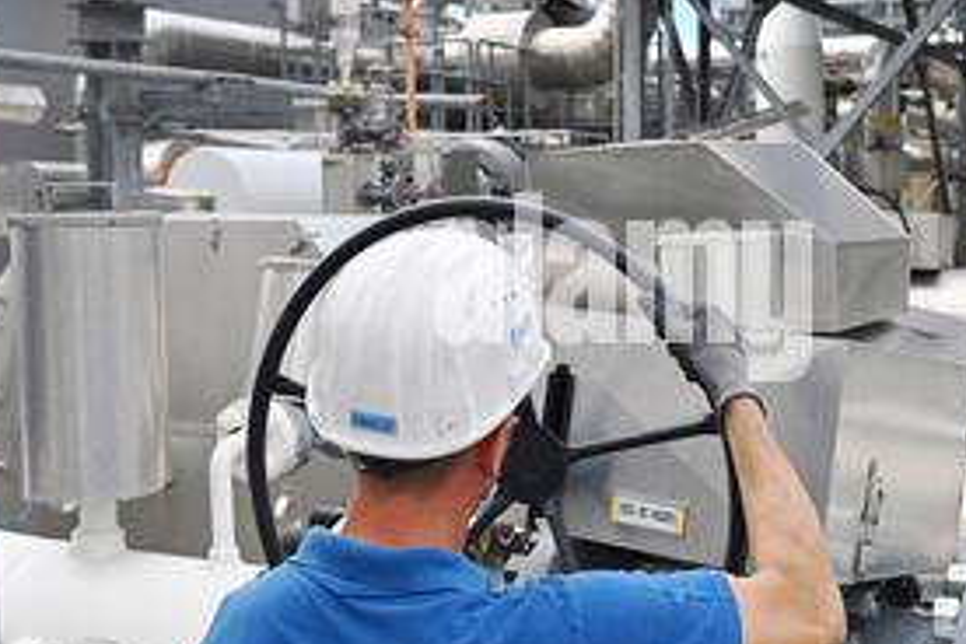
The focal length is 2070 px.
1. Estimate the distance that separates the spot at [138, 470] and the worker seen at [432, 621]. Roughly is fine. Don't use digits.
five feet
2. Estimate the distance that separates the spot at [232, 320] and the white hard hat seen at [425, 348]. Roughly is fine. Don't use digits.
seven feet
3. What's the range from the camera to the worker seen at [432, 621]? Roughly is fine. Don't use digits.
eight feet
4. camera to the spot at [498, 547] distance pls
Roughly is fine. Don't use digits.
nine feet
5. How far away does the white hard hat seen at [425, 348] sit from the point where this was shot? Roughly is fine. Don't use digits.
eight feet
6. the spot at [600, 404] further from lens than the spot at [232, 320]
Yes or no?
no
